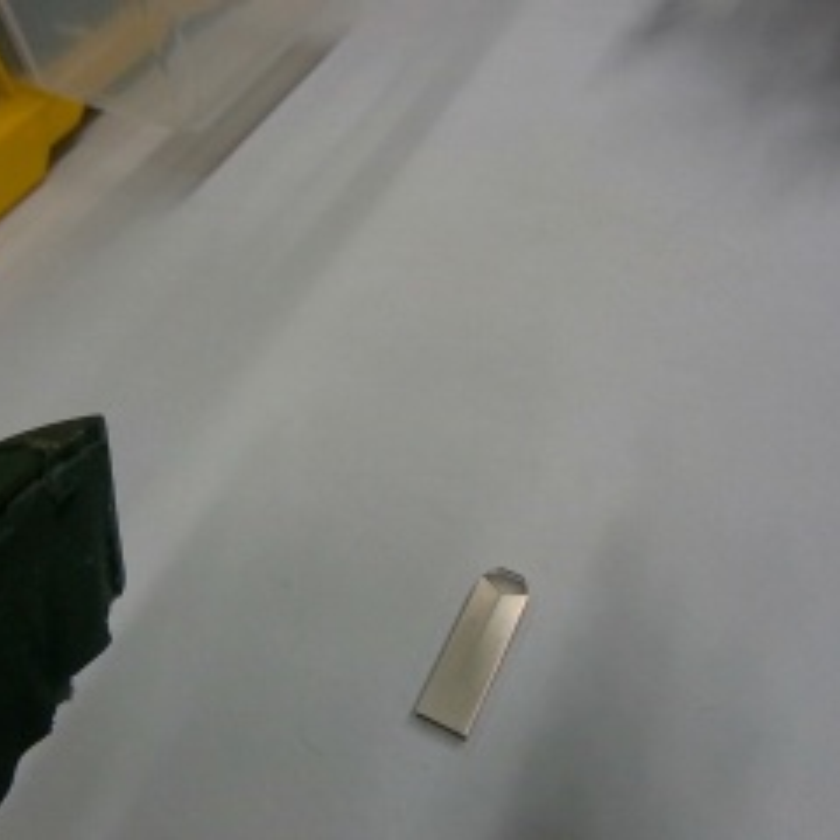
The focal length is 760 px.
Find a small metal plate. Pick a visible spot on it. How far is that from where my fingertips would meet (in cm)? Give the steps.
Where the fingertips would meet: pixel (489, 464), depth ≈ 11.2 cm
Small metal plate: pixel (474, 652), depth ≈ 16.7 cm
Ahead = object depth − fingertip depth = 16.7 − 11.2 = 5.5 cm
Right of the fingertips ≈ 0.2 cm
Down from the fingertips ≈ 4.5 cm
Straight-line distance = √(ahead² + right² + down²) = √(5.5² + 0.2² + 4.5²) = 7.1 cm
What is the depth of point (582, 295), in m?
0.230
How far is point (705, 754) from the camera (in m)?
0.153
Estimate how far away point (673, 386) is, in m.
0.208
